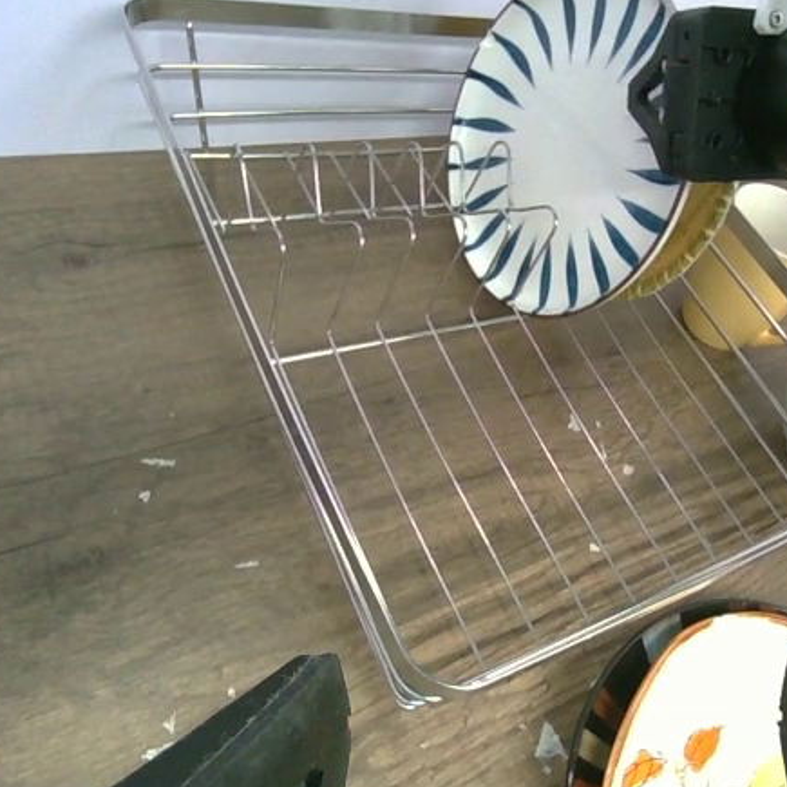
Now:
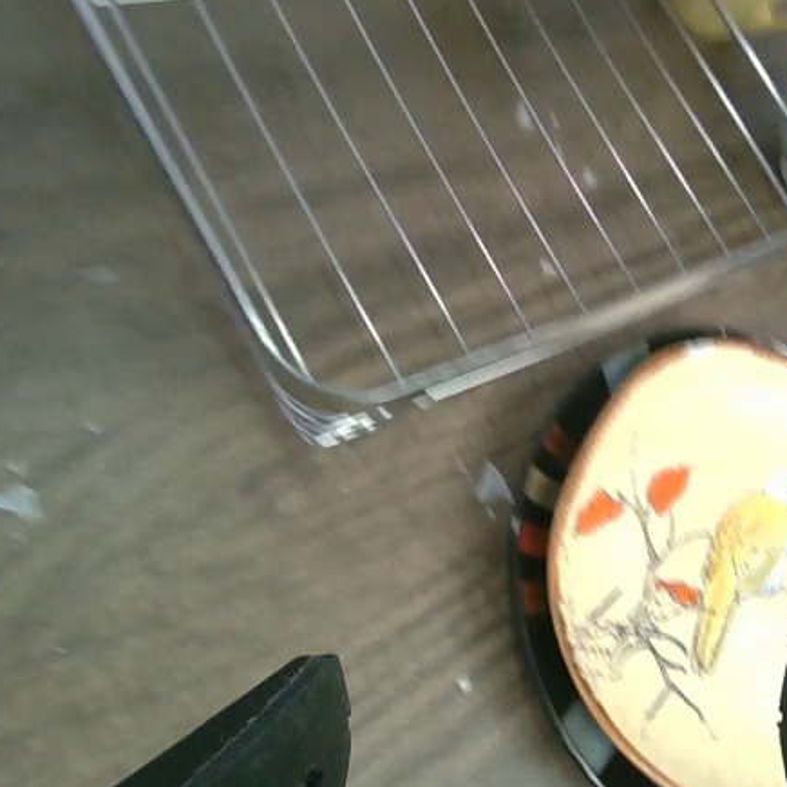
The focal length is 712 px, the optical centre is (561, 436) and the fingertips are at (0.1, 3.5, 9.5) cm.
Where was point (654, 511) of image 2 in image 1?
[691, 769]
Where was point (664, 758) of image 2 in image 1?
out of view
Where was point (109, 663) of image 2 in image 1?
out of view
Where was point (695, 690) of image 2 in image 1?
out of view
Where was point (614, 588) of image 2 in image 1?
out of view
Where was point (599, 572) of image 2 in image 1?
out of view
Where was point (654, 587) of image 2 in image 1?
out of view
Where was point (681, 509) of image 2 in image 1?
[715, 768]
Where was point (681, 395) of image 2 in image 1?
[711, 661]
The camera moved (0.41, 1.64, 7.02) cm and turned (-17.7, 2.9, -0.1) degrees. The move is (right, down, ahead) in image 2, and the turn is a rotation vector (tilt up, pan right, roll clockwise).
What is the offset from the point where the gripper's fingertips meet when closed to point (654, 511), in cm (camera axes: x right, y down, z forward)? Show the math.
In image 1: (691, 769)
Lens distortion: small, but the shift is too small to rely on once the turn is undone
Estimated depth ≈ 29.5 cm
Right of the camera = (x - centre x) × depth / focal length = (654 - 561) × 29.5 / 712 = 3.9 cm
Down from the camera = (y - centre y) × depth / focal length = (511 - 436) × 29.5 / 712 = 3.1 cm
Offset = (right, down, depth) - fingertips = (3.9, 3.1, 29.5) - (0.1, 3.5, 9.5) = (3.8, -0.4, 20.0) cm
Is that point where the fingertips would close? no
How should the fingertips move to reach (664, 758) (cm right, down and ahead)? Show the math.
In image 1: out of view, so can't triangulate
Estimated depth ≈ 25.0 cm
Right of the camera = (x - centre x) × depth / focal length = (664 - 561) × 25.0 / 712 = 3.6 cm
Down from the camera = (y - centre y) × depth / focal length = (758 - 436) × 25.0 / 712 = 11.3 cm
Offset = (right, down, depth) - fingertips = (3.6, 11.3, 25.0) - (0.1, 3.5, 9.5) = (3.5, 7.8, 15.5) cm
Is that point where the fingertips would close? no
